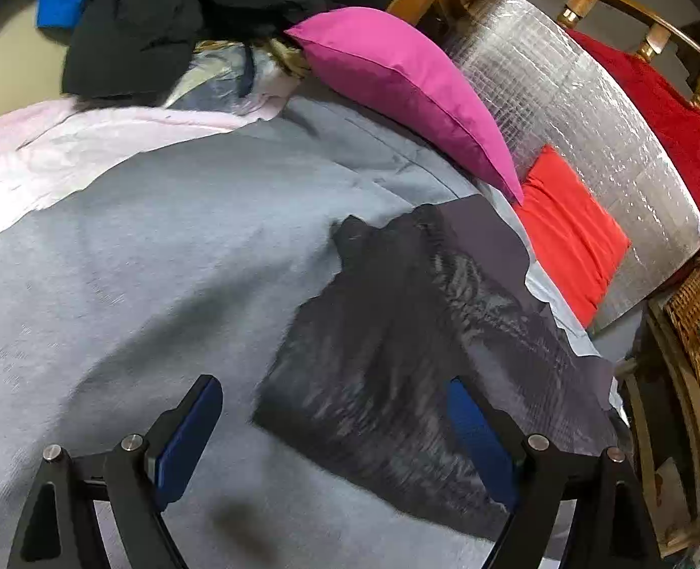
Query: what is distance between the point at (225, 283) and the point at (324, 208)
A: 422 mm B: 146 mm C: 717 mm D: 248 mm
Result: B: 146 mm
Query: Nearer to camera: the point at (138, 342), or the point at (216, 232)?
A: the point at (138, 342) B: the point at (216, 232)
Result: A: the point at (138, 342)
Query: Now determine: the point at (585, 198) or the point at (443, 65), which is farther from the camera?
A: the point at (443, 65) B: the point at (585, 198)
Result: B: the point at (585, 198)
